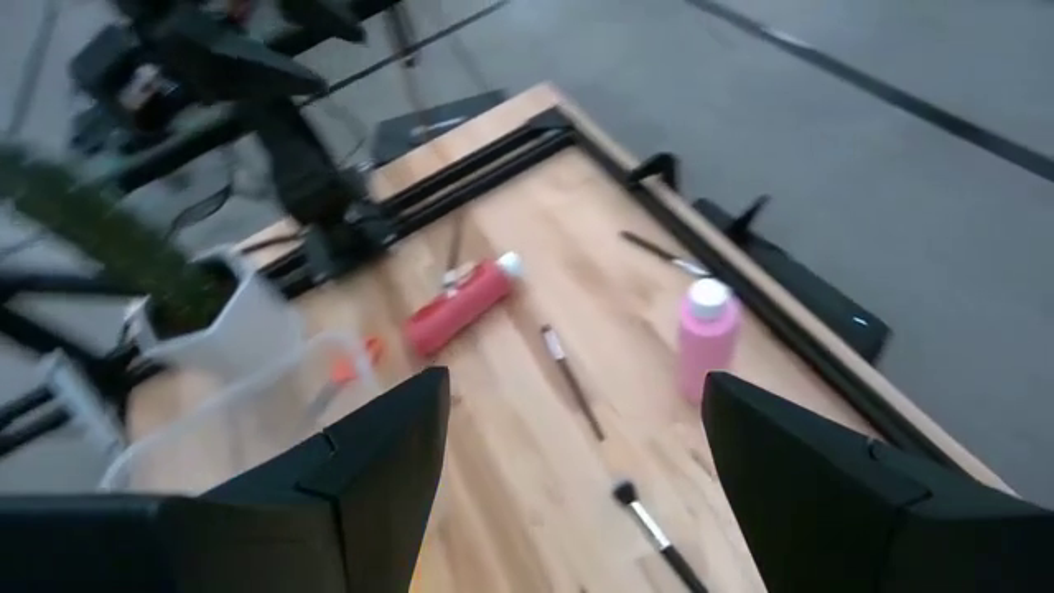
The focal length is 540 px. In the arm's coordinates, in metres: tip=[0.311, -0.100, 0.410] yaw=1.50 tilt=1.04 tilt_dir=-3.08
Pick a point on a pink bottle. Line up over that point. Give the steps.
Pink bottle: pixel (712, 313)
Going straight down, the gripper lands: below the picture
Offset right in the picture ≈ 0.076 m
Offset up in the picture ≈ 0.198 m
Picture right, in the arm's axes = (cos(yaw), sin(yaw)) = (cos(1.50), sin(1.50)) = (0.071, 0.997)
Picture up, in the arm's axes = (-sin(yaw), cos(yaw)) = (-0.997, 0.071)
Move = offset right × picture right + offset up × picture up = 0.076 × (0.071, 0.997) + 0.198 × (-0.997, 0.071) = (-0.192, 0.090) m
New position = tip + move = (0.311, -0.100) + (-0.192, 0.090) = (0.119, -0.010) m
Length of the move = √((-0.192)² + 0.090²) = 0.212 m
Already lined up (within 0.02 m)? 0.212 ≥ 0.02, so no
